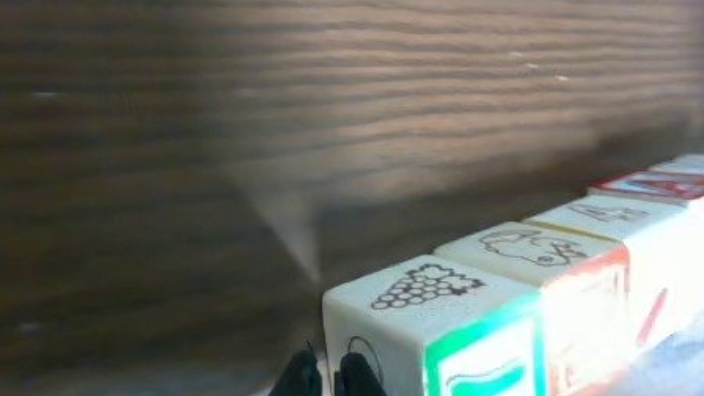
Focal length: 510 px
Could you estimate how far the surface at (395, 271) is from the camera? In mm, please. 110 millimeters
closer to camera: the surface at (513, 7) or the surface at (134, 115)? the surface at (134, 115)
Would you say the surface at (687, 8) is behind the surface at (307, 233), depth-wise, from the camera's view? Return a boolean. true
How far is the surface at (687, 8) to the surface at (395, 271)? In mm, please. 151 millimeters
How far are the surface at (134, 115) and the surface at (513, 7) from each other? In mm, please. 96 millimeters
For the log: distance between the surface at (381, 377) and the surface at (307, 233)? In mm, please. 31 millimeters
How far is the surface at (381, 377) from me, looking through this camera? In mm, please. 89 millimeters
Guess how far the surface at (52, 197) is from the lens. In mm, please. 75 millimeters
